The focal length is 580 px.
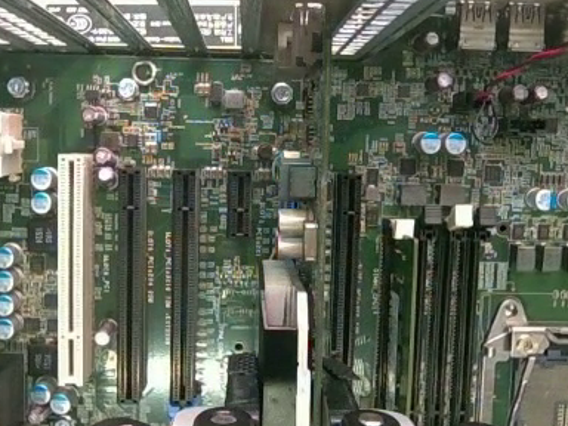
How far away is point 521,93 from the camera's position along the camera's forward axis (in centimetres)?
21.5

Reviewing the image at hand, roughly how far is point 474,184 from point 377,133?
0.043 m

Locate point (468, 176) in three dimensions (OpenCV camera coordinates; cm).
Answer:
(7.1, -1.4, 22.9)

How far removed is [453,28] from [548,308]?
0.381 ft

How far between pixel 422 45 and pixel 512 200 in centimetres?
7.0

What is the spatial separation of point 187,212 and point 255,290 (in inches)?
1.59

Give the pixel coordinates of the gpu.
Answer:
(284,340)

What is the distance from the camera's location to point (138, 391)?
0.227 m

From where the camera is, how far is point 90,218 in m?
0.217

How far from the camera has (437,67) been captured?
223 millimetres

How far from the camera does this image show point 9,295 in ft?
0.711

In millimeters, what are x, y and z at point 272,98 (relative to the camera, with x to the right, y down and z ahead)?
(-4, -44, 221)

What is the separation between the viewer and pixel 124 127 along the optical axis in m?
0.219

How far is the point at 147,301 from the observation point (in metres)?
0.225

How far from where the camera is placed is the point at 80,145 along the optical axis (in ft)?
0.715
